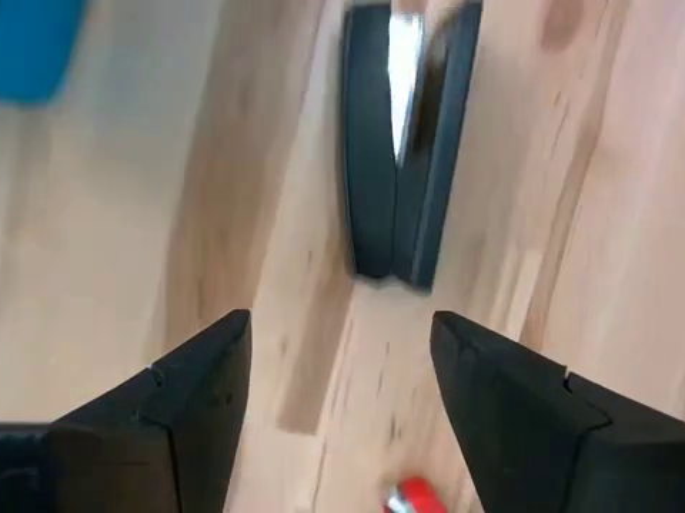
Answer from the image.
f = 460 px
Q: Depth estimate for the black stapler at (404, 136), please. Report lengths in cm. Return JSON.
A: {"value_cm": 19.4}
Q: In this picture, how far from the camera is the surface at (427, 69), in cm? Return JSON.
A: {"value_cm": 19.7}
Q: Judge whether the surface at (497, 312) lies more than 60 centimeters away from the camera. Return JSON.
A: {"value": false}
